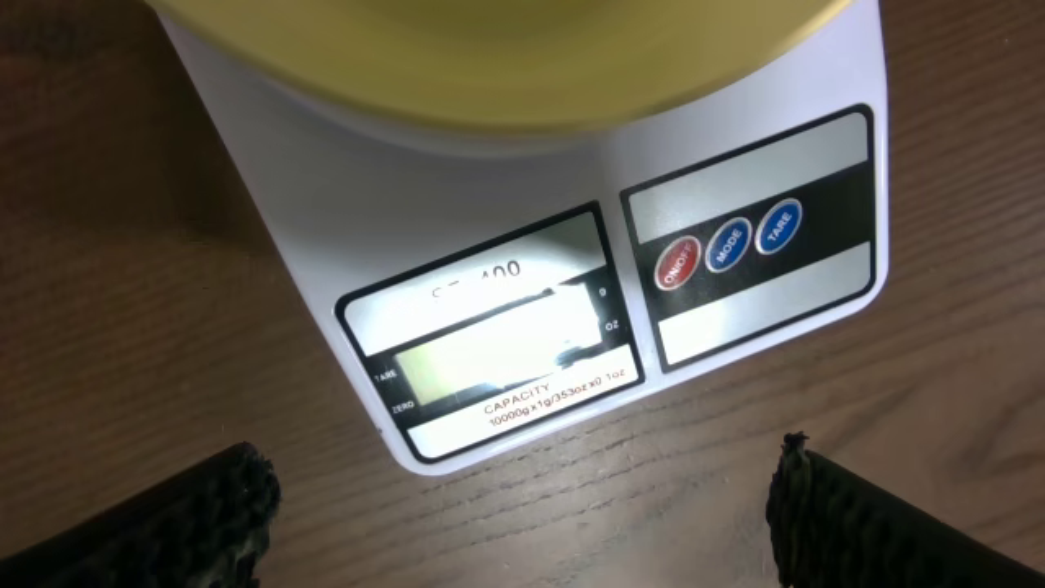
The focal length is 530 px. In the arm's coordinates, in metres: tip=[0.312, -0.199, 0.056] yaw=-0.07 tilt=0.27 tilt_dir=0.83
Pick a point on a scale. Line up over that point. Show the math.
Scale: at (531, 285)
Where the gripper would land: (492, 378)
Offset right in the picture ≈ 0.010 m
Offset up in the picture ≈ 0.027 m
Picture right, in the arm's axes = (cos(yaw), sin(yaw)) = (cos(-0.07), sin(-0.07)) = (0.998, -0.070)
Picture up, in the arm's axes = (-sin(yaw), cos(yaw)) = (0.070, 0.998)
Move = offset right × picture right + offset up × picture up = 0.010 × (0.998, -0.070) + 0.027 × (0.070, 0.998) = (0.012, 0.026) m
Goal = tip + move = (0.312, -0.199) + (0.012, 0.026) = (0.324, -0.173) m
Length of the move = √(0.012² + 0.026²) = 0.029 m
Lined up before moving (within 0.02 m)? 0.029 ≥ 0.02, so no
